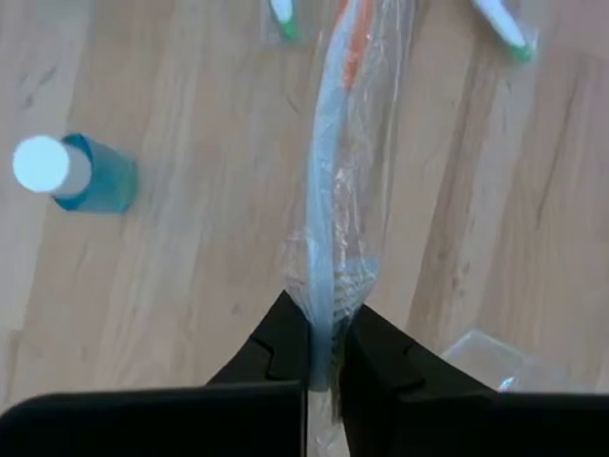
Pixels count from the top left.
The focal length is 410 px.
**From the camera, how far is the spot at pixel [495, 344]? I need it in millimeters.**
The spot at pixel [495, 344] sits about 279 millimeters away.

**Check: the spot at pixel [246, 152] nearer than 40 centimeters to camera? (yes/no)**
Yes.

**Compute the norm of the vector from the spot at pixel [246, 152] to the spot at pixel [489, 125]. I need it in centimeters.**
Estimated: 15.6 centimeters.

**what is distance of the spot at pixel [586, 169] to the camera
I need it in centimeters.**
Maybe 28.0 centimeters.

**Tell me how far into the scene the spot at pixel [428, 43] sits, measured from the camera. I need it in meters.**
0.263 meters.

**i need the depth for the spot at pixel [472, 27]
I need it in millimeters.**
Somewhere near 265 millimeters.

